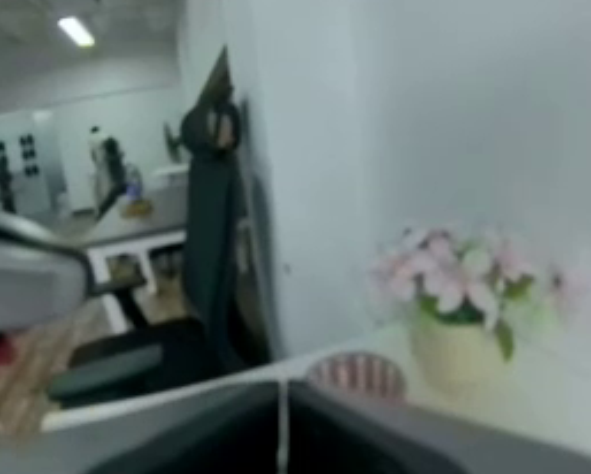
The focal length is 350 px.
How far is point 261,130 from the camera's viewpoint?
70.1 centimetres

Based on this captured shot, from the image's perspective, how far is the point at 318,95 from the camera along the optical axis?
2.193 feet

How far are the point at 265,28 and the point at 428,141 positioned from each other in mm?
381

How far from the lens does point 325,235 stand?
0.756 metres

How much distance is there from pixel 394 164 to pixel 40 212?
6.267 m

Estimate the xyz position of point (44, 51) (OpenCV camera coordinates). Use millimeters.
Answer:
(-3994, -2920, 4322)

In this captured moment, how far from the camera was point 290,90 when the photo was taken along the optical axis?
65.0 centimetres

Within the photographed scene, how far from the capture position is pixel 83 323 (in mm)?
2038

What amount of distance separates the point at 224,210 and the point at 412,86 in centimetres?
41.3

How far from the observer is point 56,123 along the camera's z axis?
4722mm

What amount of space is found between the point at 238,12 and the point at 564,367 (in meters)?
0.900

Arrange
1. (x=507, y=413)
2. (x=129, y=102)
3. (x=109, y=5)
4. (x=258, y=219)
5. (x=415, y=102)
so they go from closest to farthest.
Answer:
(x=507, y=413)
(x=415, y=102)
(x=258, y=219)
(x=109, y=5)
(x=129, y=102)

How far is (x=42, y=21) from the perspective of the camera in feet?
13.293

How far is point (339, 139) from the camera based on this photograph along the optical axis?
706 millimetres

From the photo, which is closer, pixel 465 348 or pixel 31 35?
pixel 465 348

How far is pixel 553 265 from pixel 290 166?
49.4cm

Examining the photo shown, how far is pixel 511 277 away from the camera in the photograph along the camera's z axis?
293mm

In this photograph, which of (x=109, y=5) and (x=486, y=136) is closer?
(x=486, y=136)

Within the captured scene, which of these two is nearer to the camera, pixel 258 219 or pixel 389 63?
pixel 389 63

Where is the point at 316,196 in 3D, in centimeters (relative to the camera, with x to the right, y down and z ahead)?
(4.4, -8.5, 72.6)

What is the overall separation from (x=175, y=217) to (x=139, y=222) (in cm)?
17.1

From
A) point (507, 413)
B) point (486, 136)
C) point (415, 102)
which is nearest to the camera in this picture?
point (507, 413)

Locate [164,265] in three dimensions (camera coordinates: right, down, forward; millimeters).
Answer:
(-1132, 256, 2874)
